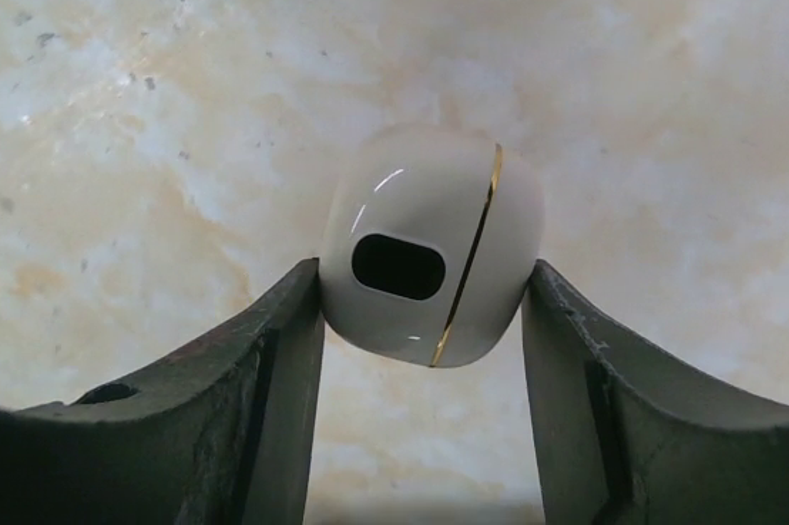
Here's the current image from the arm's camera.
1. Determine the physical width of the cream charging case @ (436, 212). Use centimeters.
4.3 centimeters.
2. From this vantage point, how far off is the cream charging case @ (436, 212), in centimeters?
12.0 centimeters.
